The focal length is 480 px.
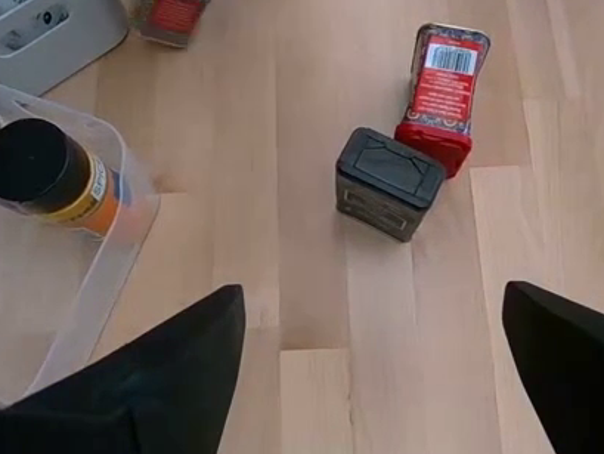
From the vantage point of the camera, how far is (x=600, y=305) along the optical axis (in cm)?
31.5

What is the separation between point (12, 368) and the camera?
0.335 meters

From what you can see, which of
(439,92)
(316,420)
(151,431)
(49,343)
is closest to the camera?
(151,431)

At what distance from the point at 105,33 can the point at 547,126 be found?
1.129 feet

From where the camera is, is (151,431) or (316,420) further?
(316,420)

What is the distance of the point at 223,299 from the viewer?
0.096 metres

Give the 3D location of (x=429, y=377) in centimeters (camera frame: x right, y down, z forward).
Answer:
(8.4, 9.9, 31.2)

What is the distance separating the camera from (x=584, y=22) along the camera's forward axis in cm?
37.0

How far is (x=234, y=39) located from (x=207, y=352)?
354mm

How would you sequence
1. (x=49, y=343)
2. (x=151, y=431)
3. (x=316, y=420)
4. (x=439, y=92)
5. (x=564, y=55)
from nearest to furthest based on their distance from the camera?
(x=151, y=431) < (x=439, y=92) < (x=316, y=420) < (x=49, y=343) < (x=564, y=55)

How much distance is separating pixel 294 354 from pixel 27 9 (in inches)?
11.15

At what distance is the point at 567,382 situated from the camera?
80 millimetres

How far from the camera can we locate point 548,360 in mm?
86

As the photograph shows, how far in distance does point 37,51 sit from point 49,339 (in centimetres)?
20.3

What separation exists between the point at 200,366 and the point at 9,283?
33.3cm

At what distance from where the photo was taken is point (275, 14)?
39.2cm

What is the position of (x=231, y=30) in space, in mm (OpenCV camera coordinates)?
(-57, -159, 391)

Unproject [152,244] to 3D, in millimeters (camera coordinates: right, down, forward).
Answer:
(-106, 13, 350)

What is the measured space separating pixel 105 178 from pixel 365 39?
227 millimetres

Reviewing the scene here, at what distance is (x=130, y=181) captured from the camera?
314mm

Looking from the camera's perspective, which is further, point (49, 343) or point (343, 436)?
point (49, 343)

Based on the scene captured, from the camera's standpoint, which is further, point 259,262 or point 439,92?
point 259,262

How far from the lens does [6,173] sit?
0.245m
